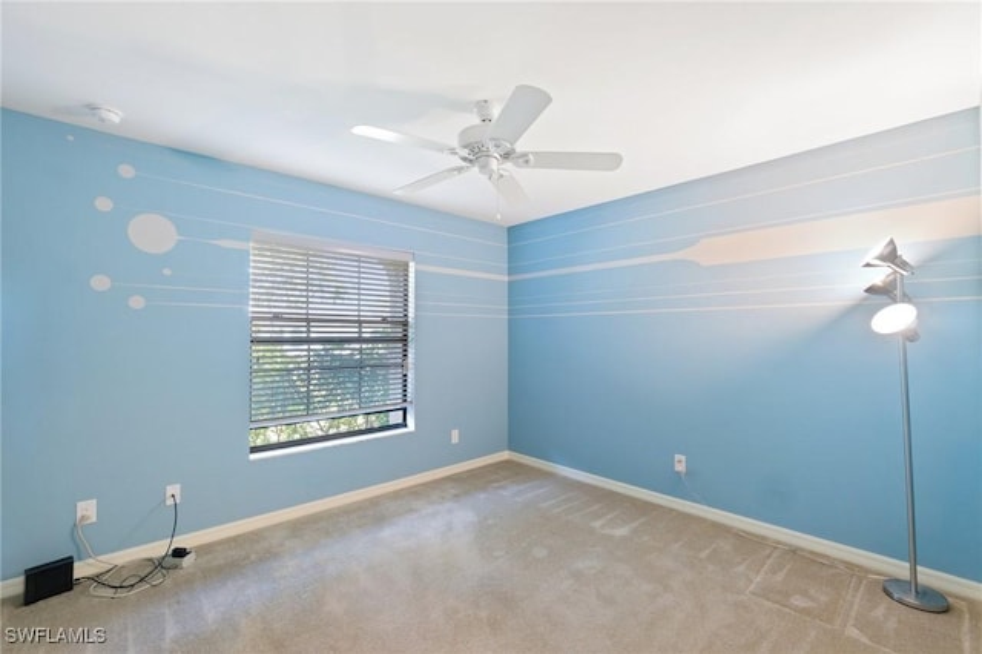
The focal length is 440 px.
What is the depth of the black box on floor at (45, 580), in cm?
212.3
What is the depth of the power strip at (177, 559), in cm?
245.9
